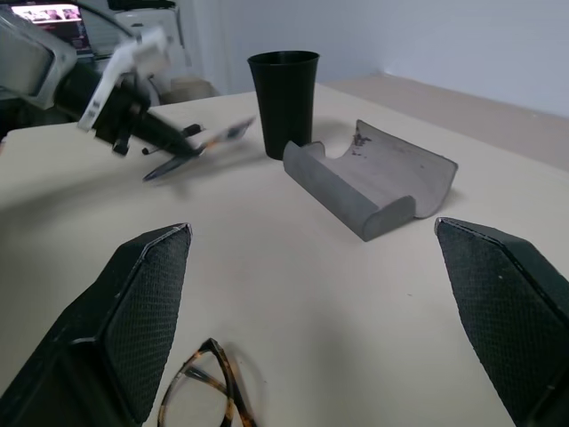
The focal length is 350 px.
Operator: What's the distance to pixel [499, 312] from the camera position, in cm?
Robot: approximately 7.2 centimeters
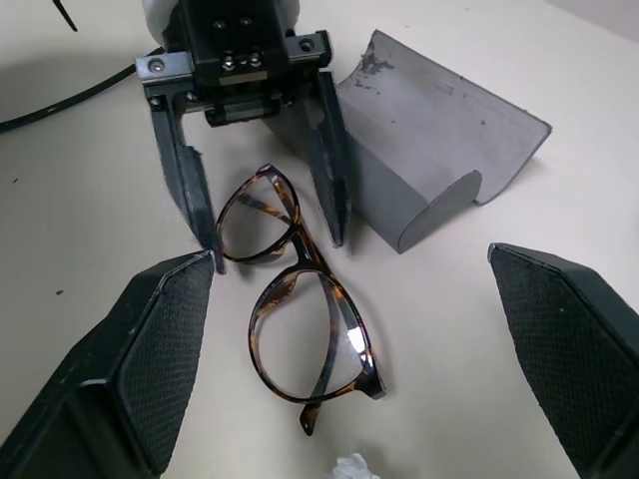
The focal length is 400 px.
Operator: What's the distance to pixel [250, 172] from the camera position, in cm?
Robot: approximately 23.1 centimeters
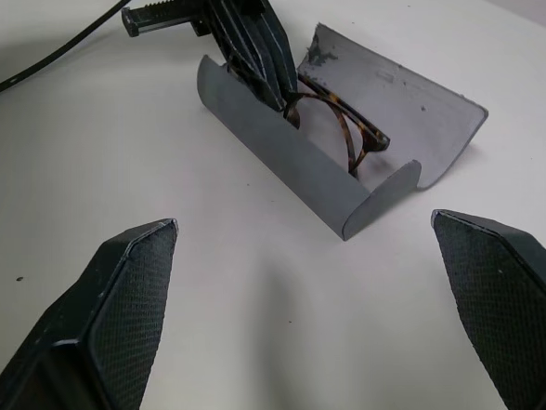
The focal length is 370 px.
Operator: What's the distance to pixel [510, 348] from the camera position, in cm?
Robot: approximately 7.0 centimeters
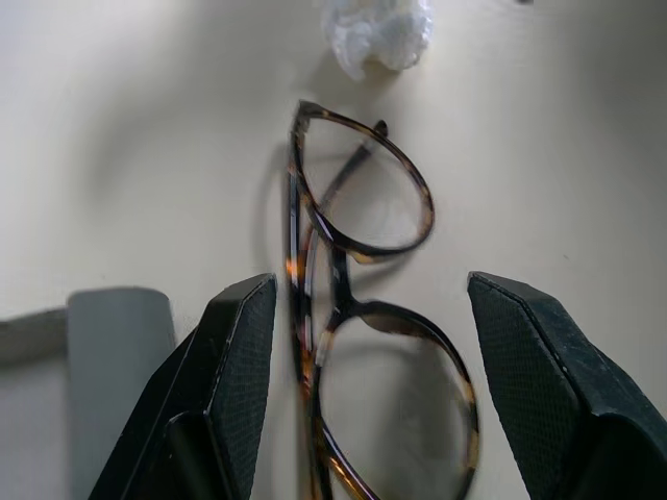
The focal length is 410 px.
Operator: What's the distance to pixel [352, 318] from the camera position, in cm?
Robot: approximately 12.1 centimeters
